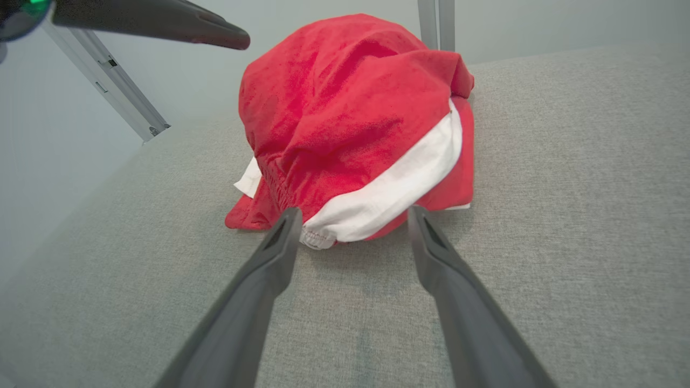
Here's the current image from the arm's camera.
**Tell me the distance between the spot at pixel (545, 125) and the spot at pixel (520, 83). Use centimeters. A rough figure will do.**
9 cm or so.

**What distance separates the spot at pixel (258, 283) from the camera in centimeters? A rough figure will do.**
It's roughly 7 cm from the lens.

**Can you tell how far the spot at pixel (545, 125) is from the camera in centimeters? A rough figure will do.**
24 cm.

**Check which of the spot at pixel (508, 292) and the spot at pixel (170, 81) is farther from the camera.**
The more distant is the spot at pixel (170, 81).

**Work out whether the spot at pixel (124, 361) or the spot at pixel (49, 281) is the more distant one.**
the spot at pixel (49, 281)

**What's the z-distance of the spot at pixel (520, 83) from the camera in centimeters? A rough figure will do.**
Looks like 30 cm.

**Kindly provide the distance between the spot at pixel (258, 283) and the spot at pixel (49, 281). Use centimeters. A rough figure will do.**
Straight line: 43 cm.

